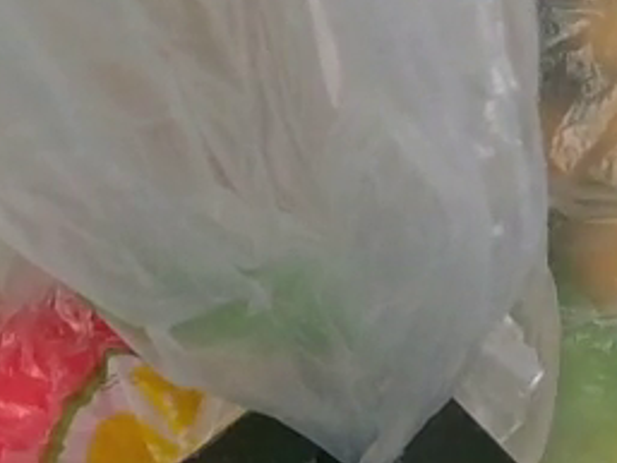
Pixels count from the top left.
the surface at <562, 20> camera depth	253 mm
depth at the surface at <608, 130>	251 mm
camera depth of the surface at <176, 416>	158 mm
